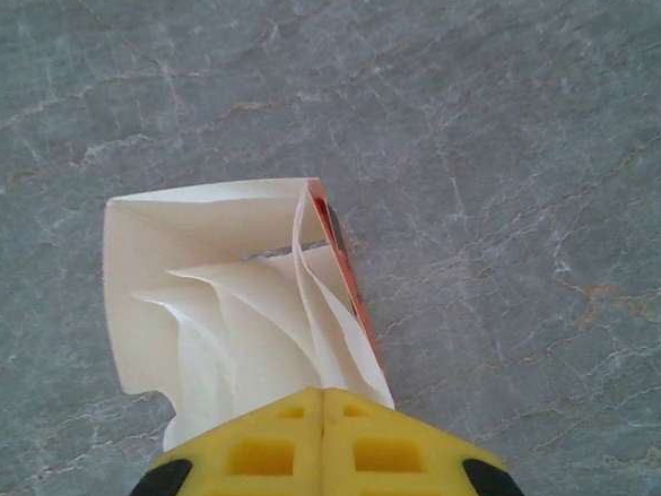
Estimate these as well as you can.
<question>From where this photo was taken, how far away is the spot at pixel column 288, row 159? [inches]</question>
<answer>Around 9.6 in.</answer>
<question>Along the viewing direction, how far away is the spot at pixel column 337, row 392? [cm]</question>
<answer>Roughly 8.7 cm from the viewpoint.</answer>
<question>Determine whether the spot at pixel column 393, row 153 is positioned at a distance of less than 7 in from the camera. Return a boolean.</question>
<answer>False</answer>
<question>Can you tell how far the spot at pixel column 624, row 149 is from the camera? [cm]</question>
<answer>Estimated at 25.0 cm.</answer>
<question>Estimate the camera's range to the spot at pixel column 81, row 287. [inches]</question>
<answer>It's 9.0 in away.</answer>
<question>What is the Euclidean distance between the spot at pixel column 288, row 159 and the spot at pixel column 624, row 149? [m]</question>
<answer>About 0.190 m, straight-line.</answer>
